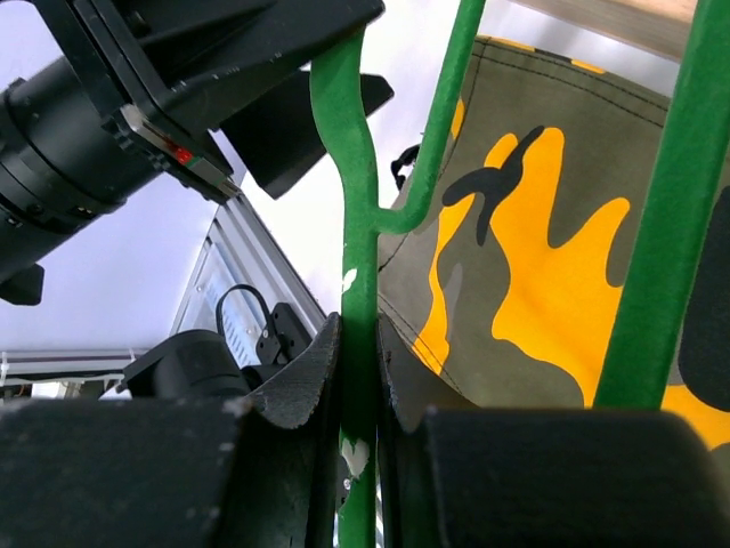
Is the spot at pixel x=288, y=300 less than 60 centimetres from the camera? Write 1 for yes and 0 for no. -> 1
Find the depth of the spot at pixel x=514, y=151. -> 24.4 centimetres
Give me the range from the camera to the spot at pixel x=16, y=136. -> 16.2 centimetres
